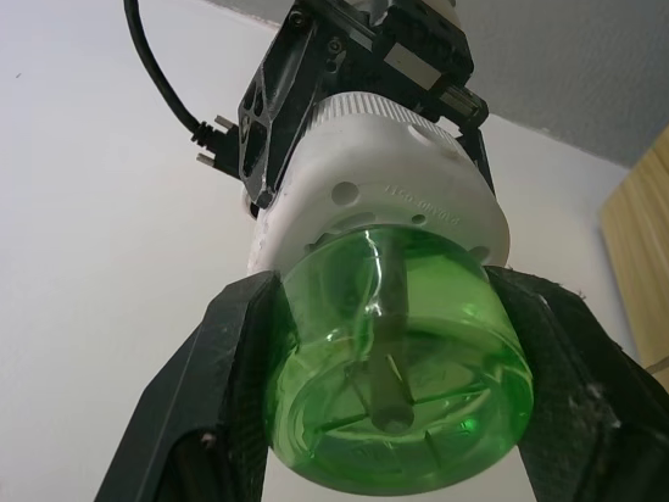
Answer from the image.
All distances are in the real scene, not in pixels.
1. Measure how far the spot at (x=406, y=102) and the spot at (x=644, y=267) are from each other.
34.6 centimetres.
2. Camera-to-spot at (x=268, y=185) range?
10.9 centimetres.
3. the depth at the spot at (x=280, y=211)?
10.1 centimetres.
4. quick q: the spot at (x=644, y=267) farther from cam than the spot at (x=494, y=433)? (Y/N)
Y.
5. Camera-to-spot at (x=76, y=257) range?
30.0 centimetres.
